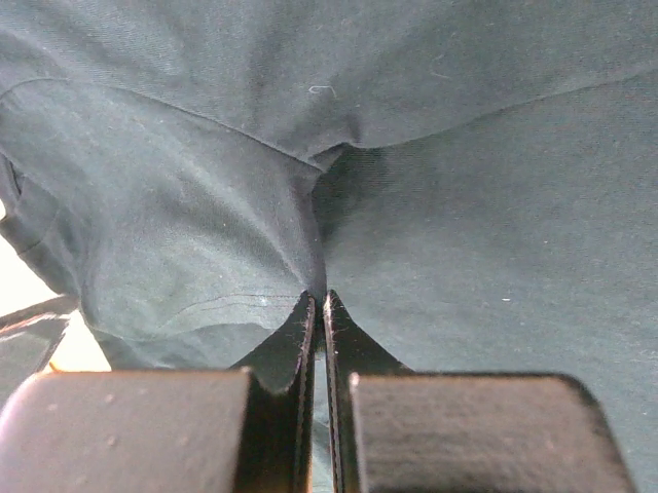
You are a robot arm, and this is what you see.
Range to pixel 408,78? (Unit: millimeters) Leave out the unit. 139
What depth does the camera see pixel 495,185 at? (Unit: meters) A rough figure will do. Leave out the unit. 0.15
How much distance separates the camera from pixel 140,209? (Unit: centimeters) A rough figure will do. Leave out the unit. 22
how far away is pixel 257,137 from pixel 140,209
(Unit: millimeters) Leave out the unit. 90
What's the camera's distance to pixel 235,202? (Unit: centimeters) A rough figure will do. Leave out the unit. 18
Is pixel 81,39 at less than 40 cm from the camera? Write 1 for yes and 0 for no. 1
